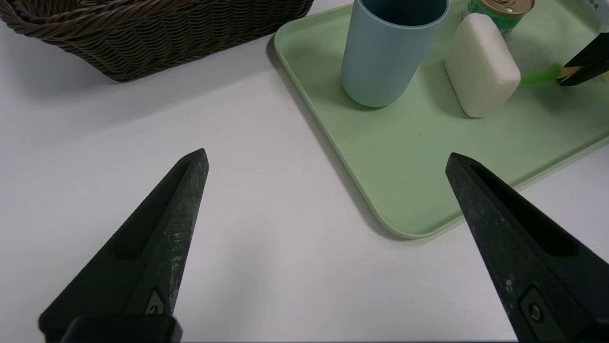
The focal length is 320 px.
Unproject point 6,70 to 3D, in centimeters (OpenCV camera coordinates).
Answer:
(-30.6, -10.4, 32.4)

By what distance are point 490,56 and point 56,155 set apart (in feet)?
1.304

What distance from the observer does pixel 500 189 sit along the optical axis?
98 mm

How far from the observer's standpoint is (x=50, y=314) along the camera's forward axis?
59 millimetres

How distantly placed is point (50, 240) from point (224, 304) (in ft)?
0.493

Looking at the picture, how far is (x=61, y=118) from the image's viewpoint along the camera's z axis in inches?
11.88

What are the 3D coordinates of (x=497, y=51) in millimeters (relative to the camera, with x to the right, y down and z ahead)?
(170, -106, 283)

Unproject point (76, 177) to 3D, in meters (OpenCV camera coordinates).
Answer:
(-0.200, 0.005, 0.276)

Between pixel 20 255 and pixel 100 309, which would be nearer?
pixel 100 309

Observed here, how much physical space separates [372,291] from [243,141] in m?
0.171

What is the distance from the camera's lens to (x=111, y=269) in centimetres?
6.8

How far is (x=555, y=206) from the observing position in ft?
0.948

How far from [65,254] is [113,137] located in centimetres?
10.8

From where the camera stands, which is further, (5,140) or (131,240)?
(5,140)

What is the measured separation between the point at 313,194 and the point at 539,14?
1.250ft

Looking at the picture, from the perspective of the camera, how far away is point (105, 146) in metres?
0.291

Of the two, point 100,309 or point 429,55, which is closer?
point 100,309

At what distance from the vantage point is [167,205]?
0.289 feet

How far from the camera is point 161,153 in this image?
0.291 meters

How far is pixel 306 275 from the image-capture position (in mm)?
251

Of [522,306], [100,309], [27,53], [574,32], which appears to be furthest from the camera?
[574,32]

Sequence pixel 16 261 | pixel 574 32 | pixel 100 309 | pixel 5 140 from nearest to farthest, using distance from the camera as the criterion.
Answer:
pixel 100 309, pixel 16 261, pixel 5 140, pixel 574 32

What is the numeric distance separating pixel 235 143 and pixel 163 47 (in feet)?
0.373
